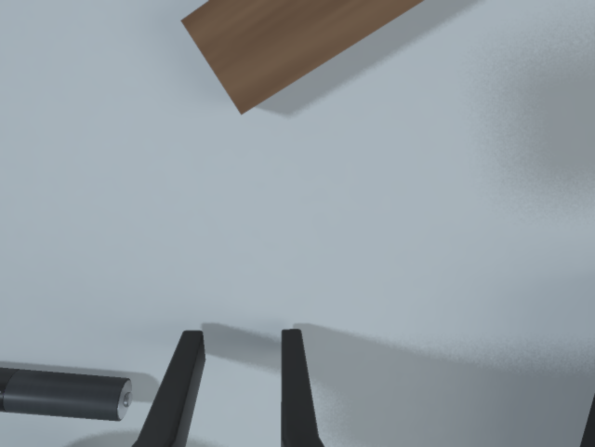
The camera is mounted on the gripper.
Calculate the distance from the battery seen at (64,394) to the spot at (19,349). In centimeters, please. A rough figure will do. Answer in JSON.
Answer: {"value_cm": 2}
At what distance from the camera does the spot at (559,116) appear in centimeters? A rough figure will do. Answer in JSON.
Answer: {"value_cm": 9}
Compute the norm of the vector from the spot at (306,223) to the spot at (79,423). In centimeters, please. A rough figure will do. Answer in JSON.
Answer: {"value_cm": 9}
How far off is the battery seen at (64,394) from whoever took this picture in centimeters? A rough figure will do. Answer in JSON.
Answer: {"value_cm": 11}
How far is the spot at (79,423) from me, looking through this camera in centimeters? A rough figure will do. Answer in JSON.
Answer: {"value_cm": 12}
whats closer to the camera the spot at (19,349) or the spot at (384,96)
Answer in JSON.
Answer: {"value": "spot at (384,96)"}
